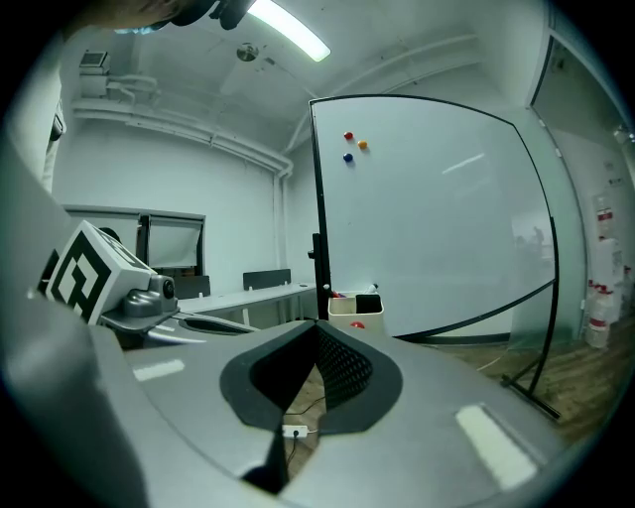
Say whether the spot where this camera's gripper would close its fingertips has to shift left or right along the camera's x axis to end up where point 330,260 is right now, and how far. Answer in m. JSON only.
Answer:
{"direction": "right", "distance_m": 0.043}

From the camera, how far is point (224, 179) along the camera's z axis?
1.898 m

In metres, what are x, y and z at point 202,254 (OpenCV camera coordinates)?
(-1.501, 0.070, 1.679)

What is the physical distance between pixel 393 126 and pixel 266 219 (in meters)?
2.311

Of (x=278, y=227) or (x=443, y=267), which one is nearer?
(x=443, y=267)

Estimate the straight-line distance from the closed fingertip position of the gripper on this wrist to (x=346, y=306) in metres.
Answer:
0.264

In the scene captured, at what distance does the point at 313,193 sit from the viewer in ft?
7.683

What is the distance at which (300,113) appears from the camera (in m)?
2.074

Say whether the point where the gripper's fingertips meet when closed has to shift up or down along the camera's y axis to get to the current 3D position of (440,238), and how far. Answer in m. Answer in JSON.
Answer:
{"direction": "up", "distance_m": 0.083}

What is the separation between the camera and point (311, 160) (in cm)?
237.9

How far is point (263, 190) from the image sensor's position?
7.942 feet

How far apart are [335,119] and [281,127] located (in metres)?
2.740

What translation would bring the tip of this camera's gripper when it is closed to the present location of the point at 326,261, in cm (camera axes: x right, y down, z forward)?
(3.2, -1.9, 30.6)

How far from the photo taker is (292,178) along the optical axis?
2655 mm

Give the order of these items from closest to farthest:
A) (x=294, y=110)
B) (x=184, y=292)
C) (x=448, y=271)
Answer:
(x=448, y=271)
(x=184, y=292)
(x=294, y=110)

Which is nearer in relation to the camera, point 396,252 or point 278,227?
point 396,252

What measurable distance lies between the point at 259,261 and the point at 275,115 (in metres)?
2.518

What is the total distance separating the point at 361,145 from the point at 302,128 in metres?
2.555

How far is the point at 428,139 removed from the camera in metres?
0.387

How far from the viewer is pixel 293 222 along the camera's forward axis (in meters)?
2.606

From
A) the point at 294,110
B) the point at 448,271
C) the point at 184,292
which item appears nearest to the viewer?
the point at 448,271

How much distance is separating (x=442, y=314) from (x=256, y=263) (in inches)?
90.06

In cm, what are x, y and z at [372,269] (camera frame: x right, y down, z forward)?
(14.7, 5.5, 38.9)

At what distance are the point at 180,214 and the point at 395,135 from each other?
227.0 cm

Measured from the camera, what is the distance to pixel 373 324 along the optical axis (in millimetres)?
283

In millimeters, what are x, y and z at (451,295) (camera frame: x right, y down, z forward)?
(391, 135, 342)

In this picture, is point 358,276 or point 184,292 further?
point 184,292
